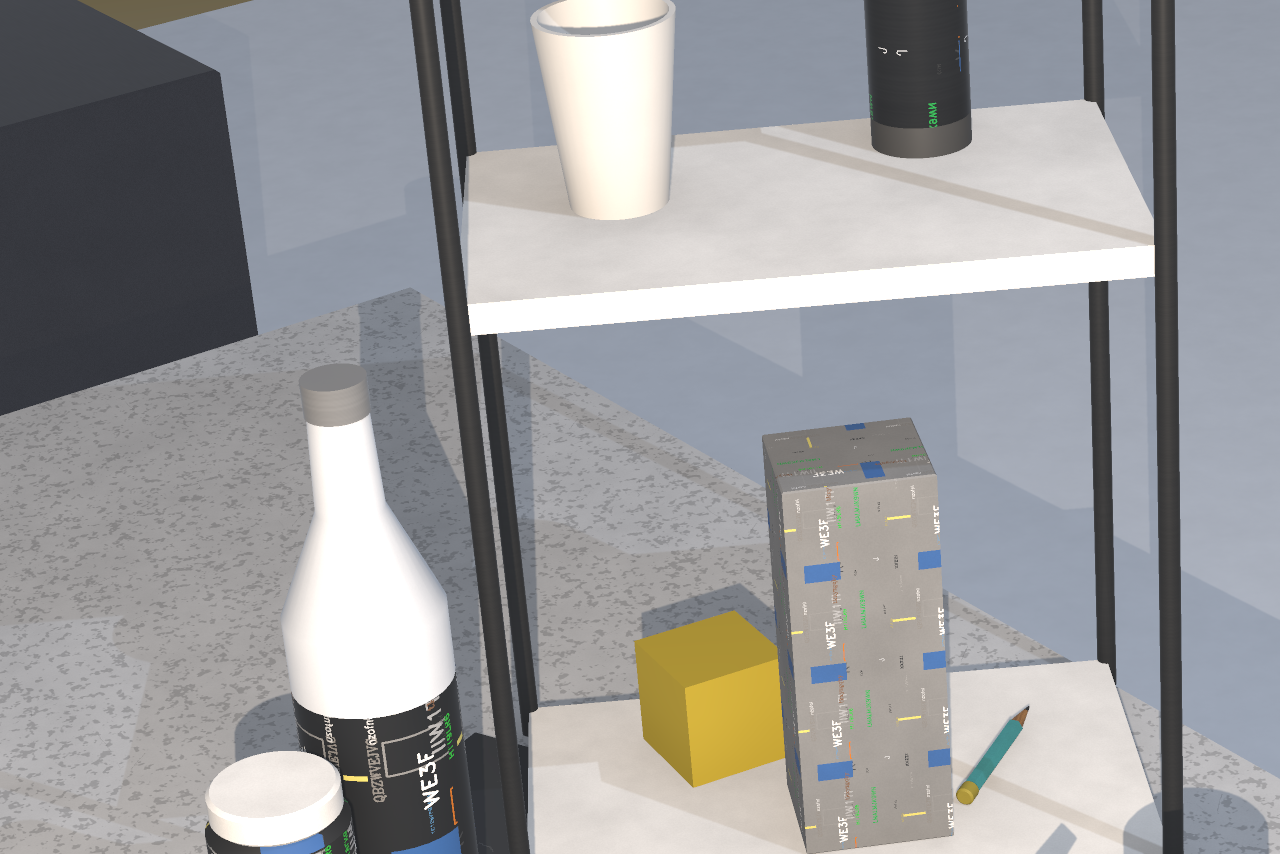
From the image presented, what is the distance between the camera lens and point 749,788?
157.6 cm

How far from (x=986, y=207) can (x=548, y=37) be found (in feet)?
0.69

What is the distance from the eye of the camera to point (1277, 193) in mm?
4752

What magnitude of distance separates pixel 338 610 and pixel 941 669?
0.29 metres

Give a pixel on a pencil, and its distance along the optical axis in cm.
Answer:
(991,759), 156.6 cm

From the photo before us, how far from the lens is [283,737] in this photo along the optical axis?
169.3 cm

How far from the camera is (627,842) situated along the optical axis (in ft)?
5.05

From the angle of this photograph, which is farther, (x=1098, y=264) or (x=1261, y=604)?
(x=1261, y=604)

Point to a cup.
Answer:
(610, 101)

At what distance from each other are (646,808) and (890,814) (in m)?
0.13

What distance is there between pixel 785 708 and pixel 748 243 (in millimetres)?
262

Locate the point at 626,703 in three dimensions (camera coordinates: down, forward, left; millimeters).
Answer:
(147, 1664, 7)

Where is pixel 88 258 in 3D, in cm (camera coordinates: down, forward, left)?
(-18.9, 349.6, 61.7)

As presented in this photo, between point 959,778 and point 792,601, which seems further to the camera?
point 959,778

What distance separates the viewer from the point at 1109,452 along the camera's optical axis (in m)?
1.61

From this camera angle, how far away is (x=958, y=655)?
171.4 centimetres

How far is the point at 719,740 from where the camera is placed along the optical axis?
1.58 m

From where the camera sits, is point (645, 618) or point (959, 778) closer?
point (959, 778)

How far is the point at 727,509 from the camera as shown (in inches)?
74.79
